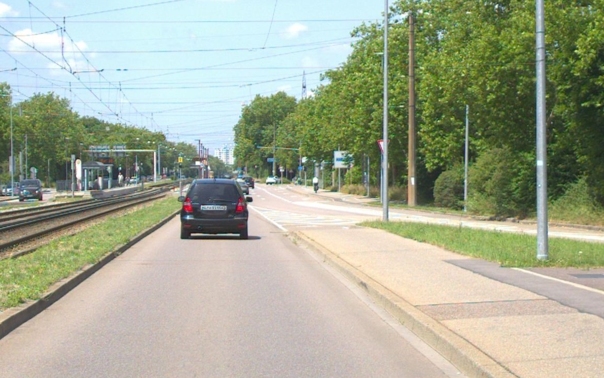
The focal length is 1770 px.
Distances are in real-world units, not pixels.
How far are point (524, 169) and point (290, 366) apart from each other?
65.4 m

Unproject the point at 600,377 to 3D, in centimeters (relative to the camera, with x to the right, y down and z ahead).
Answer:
(205, 129, 1222)

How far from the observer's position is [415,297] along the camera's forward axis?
20671mm

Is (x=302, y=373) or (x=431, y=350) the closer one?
(x=302, y=373)

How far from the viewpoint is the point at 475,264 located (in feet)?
88.6

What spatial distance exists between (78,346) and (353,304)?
20.2ft

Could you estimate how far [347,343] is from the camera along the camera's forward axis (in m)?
16.6

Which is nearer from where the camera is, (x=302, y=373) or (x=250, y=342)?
(x=302, y=373)

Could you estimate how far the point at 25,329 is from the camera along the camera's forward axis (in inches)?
692

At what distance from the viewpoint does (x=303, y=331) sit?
1784 cm

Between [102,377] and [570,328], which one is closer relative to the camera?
[102,377]

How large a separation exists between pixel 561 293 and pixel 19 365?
776 centimetres

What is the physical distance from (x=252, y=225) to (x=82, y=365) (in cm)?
3031

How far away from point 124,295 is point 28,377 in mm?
9726

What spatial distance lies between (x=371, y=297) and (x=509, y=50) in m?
53.2

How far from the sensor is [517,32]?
239 ft

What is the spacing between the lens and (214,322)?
1885 cm

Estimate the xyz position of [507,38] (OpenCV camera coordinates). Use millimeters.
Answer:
(8526, -6198, 73868)

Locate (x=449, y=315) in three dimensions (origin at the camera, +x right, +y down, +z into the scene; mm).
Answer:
(1499, 1271, 18034)

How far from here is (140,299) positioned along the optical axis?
73.4 ft

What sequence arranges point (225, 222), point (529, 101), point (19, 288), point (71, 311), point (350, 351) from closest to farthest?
point (350, 351), point (71, 311), point (19, 288), point (225, 222), point (529, 101)

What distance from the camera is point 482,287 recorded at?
859 inches

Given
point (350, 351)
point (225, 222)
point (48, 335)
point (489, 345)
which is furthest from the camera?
point (225, 222)
